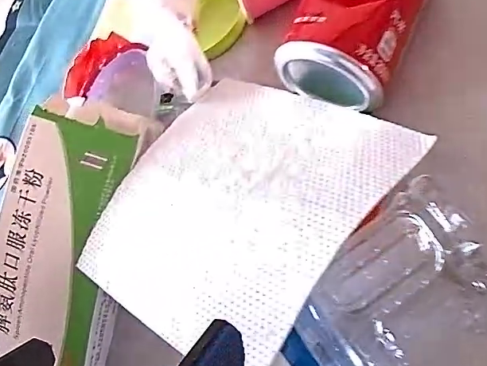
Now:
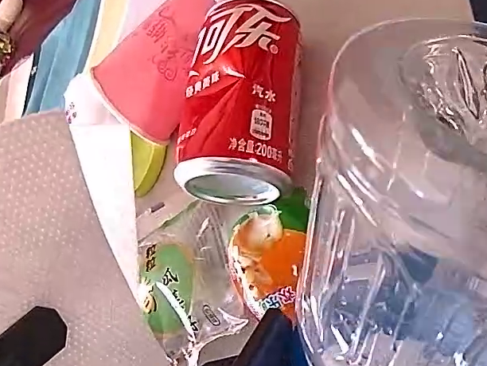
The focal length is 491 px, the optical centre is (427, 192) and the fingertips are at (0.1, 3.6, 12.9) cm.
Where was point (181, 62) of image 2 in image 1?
out of view
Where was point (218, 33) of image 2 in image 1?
out of view
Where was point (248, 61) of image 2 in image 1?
out of view
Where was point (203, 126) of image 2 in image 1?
[334, 20]
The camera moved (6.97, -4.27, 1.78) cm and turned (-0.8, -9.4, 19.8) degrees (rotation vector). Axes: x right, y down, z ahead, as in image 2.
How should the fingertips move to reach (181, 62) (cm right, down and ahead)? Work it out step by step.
Match in image 1: out of view, so can't triangulate
Depth by eye: about 24.5 cm
Right of the camera: about -13.9 cm
Down from the camera: about -7.3 cm
Offset = (right, down, depth) - fingertips = (-13.9, -7.3, 24.5) - (0.1, 3.6, 12.9) = (-14.0, -10.9, 11.6) cm
Between the fingers? no
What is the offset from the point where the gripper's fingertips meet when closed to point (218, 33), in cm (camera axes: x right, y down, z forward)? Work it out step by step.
Match in image 1: out of view, so can't triangulate
Depth by eye: about 21.4 cm
Right of the camera: about -10.2 cm
Down from the camera: about -7.7 cm
Offset = (right, down, depth) - fingertips = (-10.2, -7.7, 21.4) - (0.1, 3.6, 12.9) = (-10.3, -11.3, 8.5) cm
Between the fingers? no
